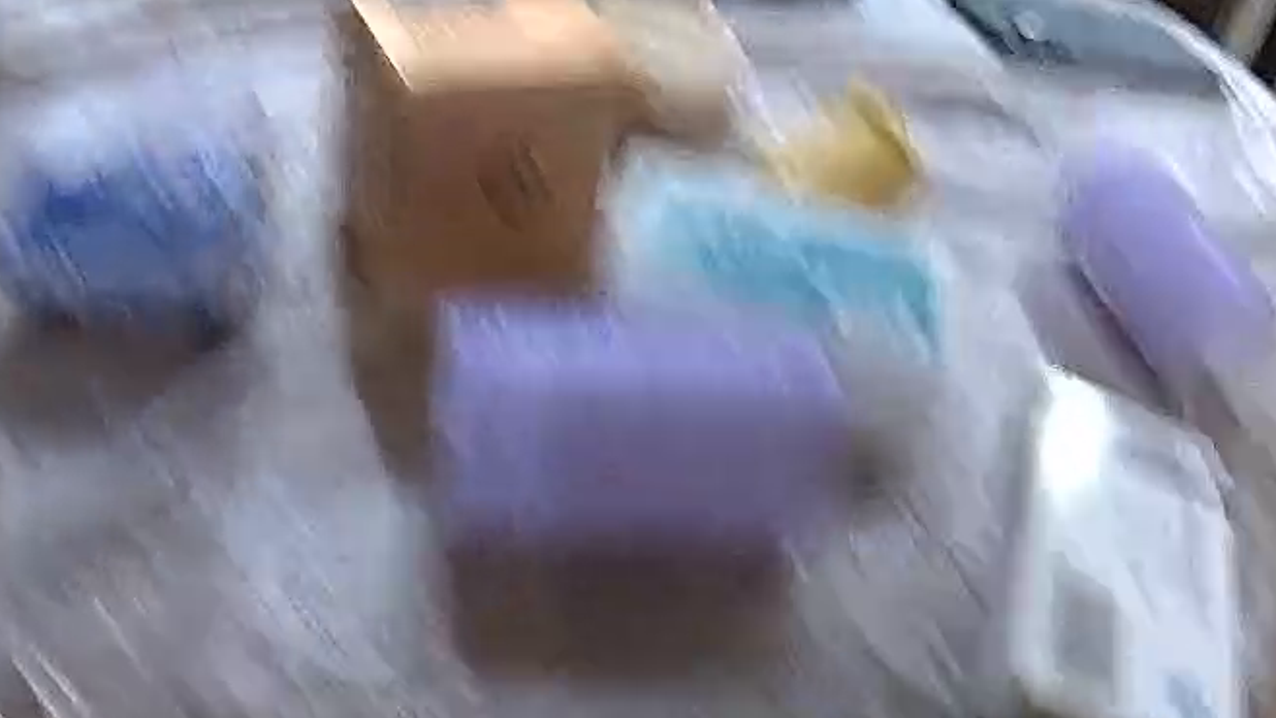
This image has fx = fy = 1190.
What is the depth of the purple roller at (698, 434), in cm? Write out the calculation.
Physical size ≈ 7.5 cm
Edges: (432, 426), (856, 439)
Size in pixels = √((856 - 432)² + (439 - 426)²) = 424 px
Distance from the camera = focal length · physical size / size in pixels = 1190 · 7.5 / 424 = 21.0 cm
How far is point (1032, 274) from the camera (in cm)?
31.5
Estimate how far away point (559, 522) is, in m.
0.205
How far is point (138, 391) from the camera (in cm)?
23.4
